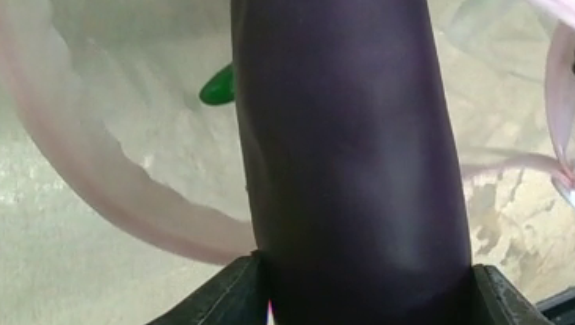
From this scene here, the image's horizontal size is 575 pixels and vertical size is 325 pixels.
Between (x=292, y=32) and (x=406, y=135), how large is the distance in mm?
28

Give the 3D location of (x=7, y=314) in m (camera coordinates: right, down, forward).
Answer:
(-0.096, 0.053, 0.254)

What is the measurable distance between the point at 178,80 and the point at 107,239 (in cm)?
6.4

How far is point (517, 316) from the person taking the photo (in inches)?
3.99

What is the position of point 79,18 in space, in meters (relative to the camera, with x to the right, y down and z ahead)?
(-0.067, -0.048, 0.238)

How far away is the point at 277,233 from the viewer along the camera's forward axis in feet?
0.438

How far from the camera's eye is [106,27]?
244mm

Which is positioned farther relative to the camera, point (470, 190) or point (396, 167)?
point (470, 190)

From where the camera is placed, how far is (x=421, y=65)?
12.8 centimetres

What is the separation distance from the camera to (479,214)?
381 mm

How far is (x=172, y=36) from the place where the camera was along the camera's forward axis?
25.6 cm

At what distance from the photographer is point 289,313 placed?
0.450 ft

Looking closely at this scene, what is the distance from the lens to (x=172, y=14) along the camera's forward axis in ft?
0.833

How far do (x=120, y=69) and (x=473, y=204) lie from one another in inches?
8.45

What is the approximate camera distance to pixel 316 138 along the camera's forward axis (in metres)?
0.126

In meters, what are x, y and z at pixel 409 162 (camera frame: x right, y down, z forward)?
(0.023, 0.000, 0.127)

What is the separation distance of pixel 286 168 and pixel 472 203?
0.881ft

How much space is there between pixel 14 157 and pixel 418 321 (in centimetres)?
16.3

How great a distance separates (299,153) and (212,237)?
2.00 inches
